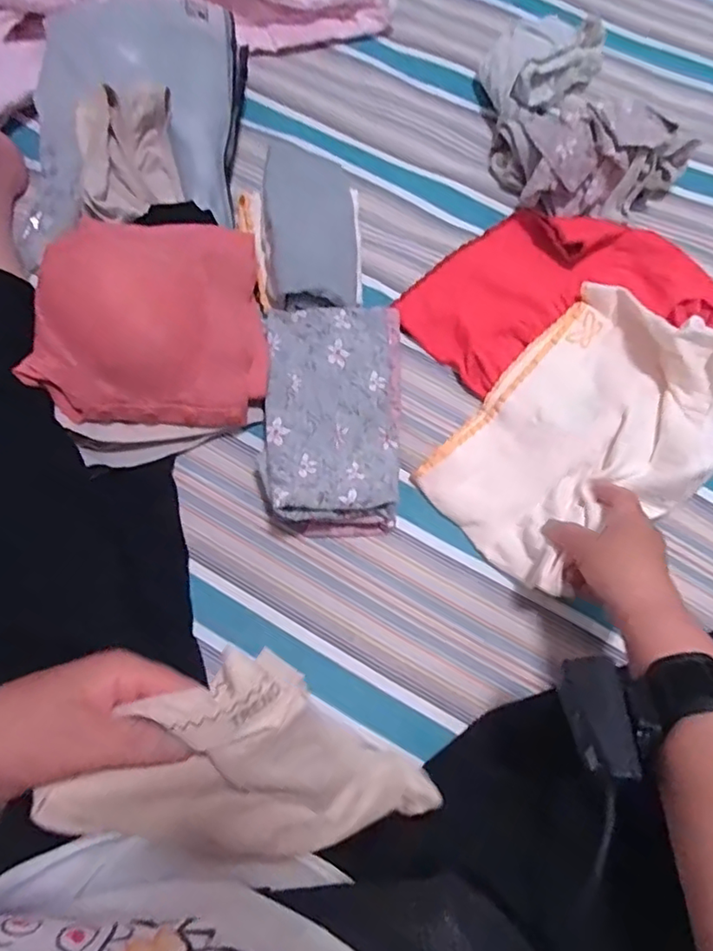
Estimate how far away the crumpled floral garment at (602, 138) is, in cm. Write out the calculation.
Opposite edges: (491, 142), (700, 142)
True span ≈ 22.9 cm
Apparent span = 700 - 491 = 209 px
Focal length ≈ 590 px
Distance = focal length × true span / apparent span = 590 × 22.9 / 209 = 64.6 cm
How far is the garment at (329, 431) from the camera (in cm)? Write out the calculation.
Opposite edges: (330, 306), (329, 528)
True span ≈ 19.1 cm
Apparent span = √((330 - 329)² + (528 - 306)²) = 222 px
Distance = focal length × true span / apparent span = 590 × 19.1 / 222 = 50.8 cm
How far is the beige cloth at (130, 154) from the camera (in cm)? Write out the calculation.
Opposite edges: (130, 88), (130, 222)
True span ≈ 12.7 cm
Apparent span = 222 - 88 = 134 px
Distance = focal length × true span / apparent span = 590 × 12.7 / 134 = 55.9 cm
